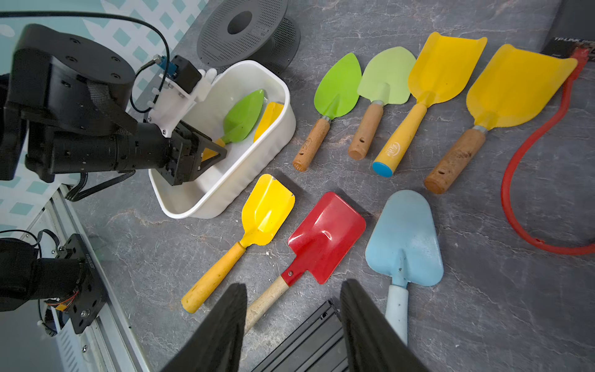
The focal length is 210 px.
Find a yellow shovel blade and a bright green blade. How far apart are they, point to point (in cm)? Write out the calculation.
Yellow shovel blade: at (271, 200), depth ≈ 30.3 cm
Bright green blade: at (335, 97), depth ≈ 33.2 cm
Difference in the image plane ≈ 18.0 cm
Depth difference = 33.2 - 30.3 = 2.9 cm
Straight-line distance = √(difference in the image plane² + depth difference²) = √(18.0² + 2.9²) = 18.2 cm
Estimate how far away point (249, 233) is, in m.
0.305
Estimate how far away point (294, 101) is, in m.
0.368
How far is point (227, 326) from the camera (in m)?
0.076
